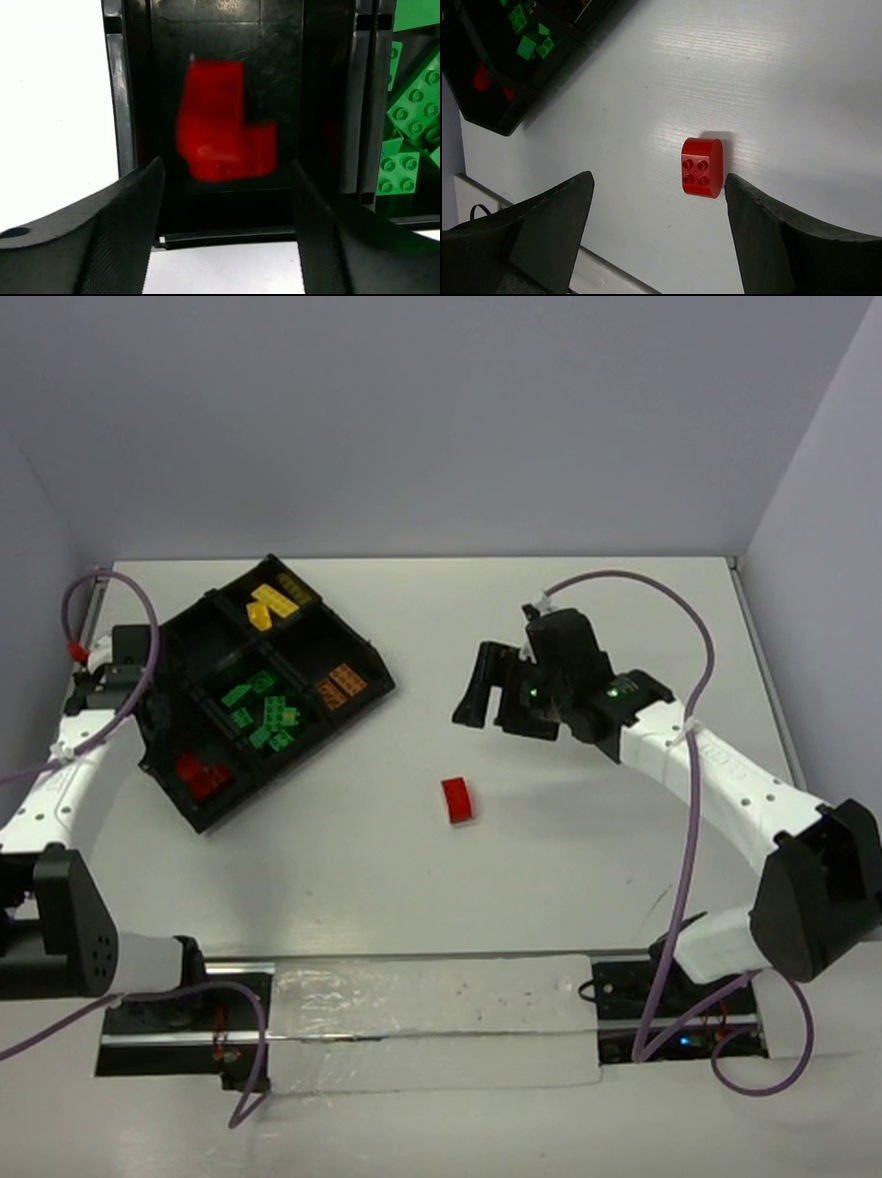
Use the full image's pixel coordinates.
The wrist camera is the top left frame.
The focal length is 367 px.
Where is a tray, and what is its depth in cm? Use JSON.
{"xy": [278, 35], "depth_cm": 23.9}
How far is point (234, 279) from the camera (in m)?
0.290
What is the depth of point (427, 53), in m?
0.252
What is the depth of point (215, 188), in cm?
26.4
